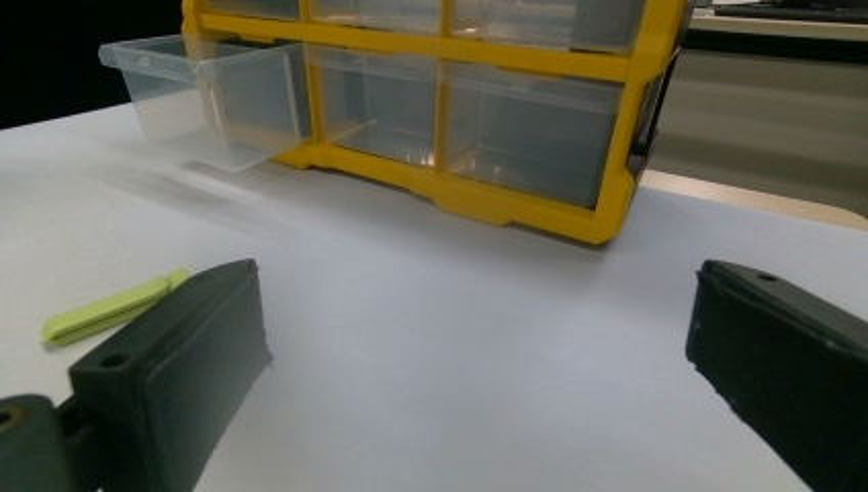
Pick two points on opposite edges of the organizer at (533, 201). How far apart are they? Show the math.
Actual size: about 39.1 cm
Edges: (140, 123), (656, 123)
Size in pixels = 656 - 140 = 516 px
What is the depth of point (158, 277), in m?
0.239
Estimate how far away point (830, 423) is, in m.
0.065
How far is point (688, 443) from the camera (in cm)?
17.4
